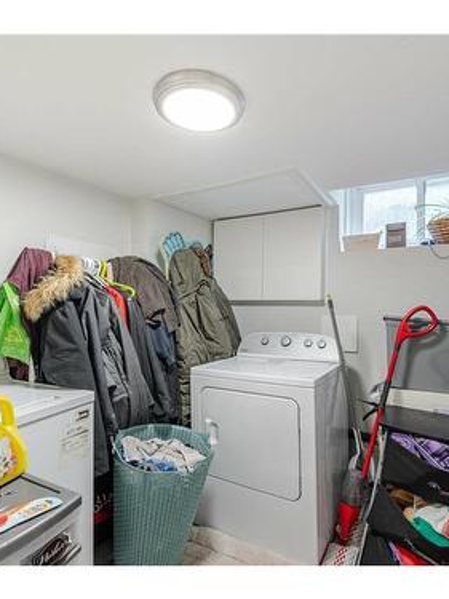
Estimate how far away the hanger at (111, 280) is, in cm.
203.7
